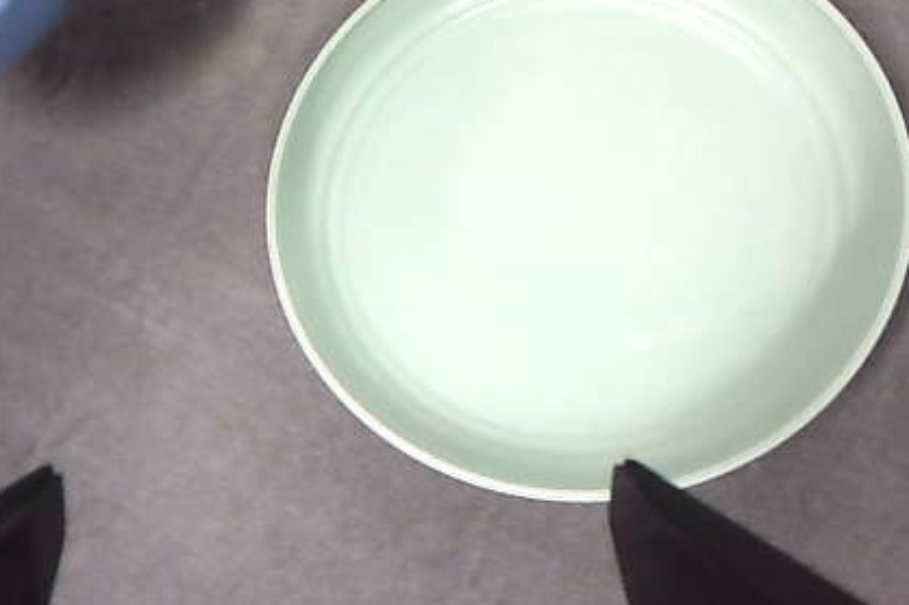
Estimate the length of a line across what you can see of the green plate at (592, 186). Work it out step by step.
Actual size ≈ 20.0 cm
Opposite edges: (273, 262), (907, 149)
Size in the image = √((907 − 273)² + (262 − 149)²) = 644 px
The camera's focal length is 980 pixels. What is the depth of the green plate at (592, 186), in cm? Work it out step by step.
Distance from the camera = focal length × actual size ÷ size in the image = 980 × 20.0 ÷ 644 = 30.4 cm
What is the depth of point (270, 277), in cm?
35.8
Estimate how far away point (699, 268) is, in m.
0.318
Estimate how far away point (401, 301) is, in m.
0.339
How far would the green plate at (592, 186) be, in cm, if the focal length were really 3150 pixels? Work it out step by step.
Distance from the camera = focal length × actual size ÷ size in the image = 3150 × 20.0 ÷ 644 = 97.8 cm
